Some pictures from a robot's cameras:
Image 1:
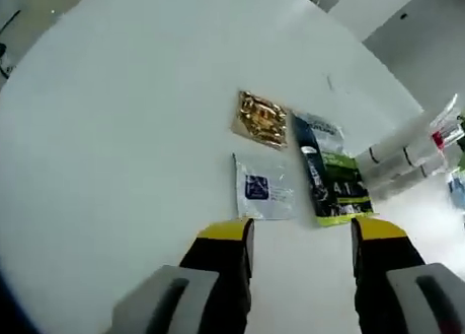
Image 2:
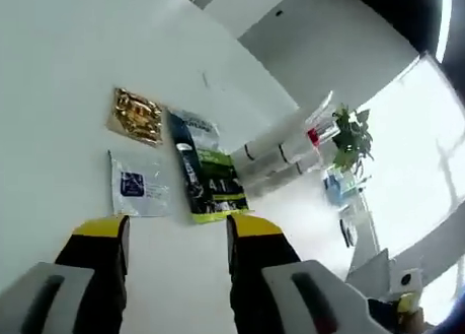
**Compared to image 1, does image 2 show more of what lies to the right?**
Yes.

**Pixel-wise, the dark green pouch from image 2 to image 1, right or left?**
Right.

